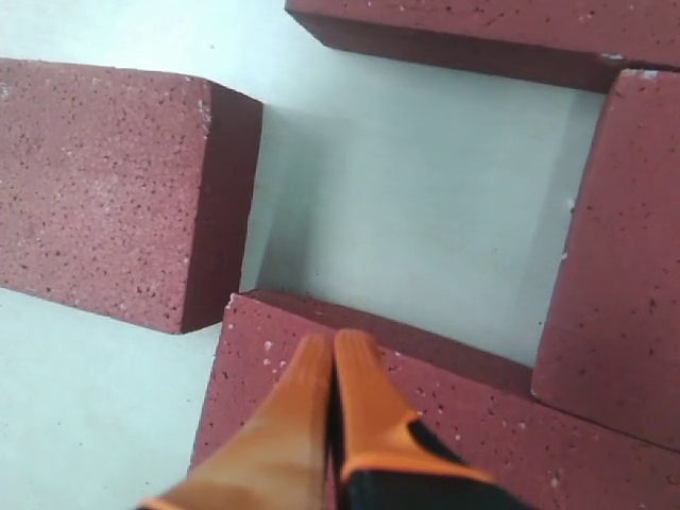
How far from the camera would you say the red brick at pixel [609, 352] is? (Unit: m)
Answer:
0.177 m
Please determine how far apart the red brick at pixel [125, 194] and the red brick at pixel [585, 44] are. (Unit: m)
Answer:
0.202 m
